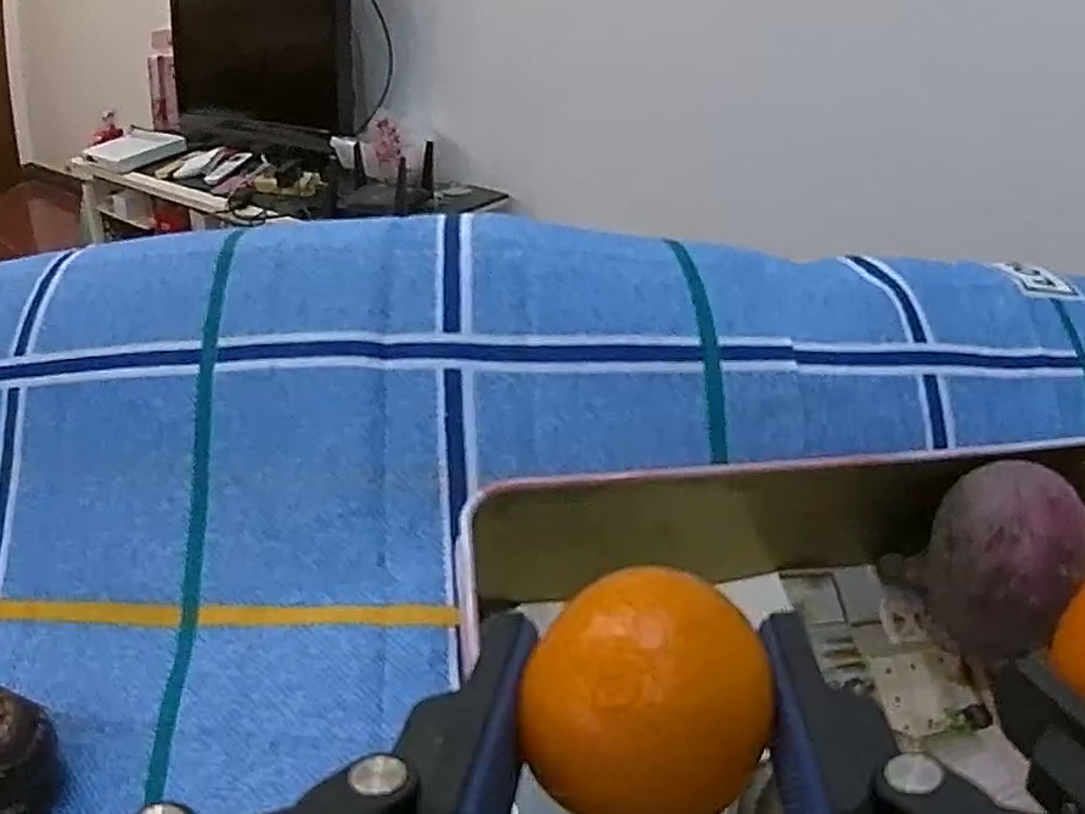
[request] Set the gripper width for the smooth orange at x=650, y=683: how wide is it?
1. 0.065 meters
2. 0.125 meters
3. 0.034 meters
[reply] 3
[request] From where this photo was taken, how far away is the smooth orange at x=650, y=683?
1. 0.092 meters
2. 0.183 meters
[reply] 1
